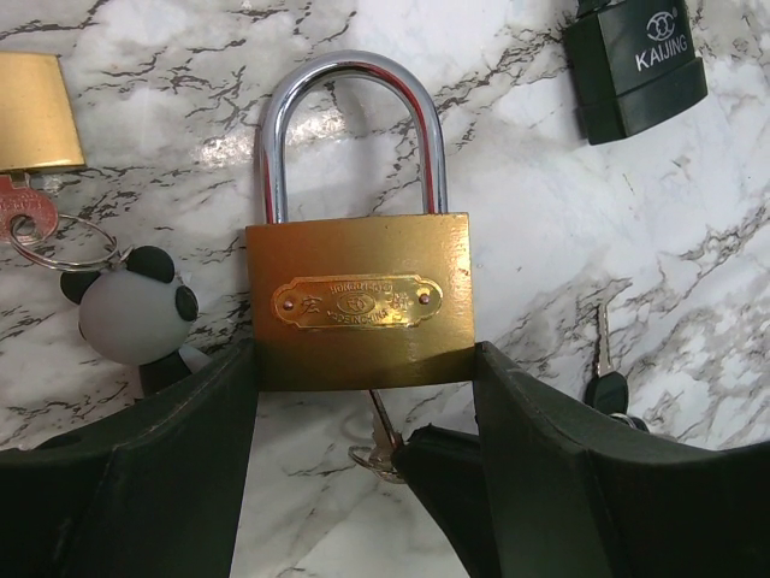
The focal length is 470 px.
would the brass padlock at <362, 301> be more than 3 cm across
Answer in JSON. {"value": true}
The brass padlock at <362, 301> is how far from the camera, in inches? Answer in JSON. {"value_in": 5.3}
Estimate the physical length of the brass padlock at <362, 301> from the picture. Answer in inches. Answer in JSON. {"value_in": 4.0}
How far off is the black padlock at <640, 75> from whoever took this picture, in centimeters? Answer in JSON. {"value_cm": 17.9}
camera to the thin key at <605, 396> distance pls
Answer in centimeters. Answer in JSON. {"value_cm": 23.2}
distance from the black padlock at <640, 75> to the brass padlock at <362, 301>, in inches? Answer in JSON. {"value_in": 5.6}
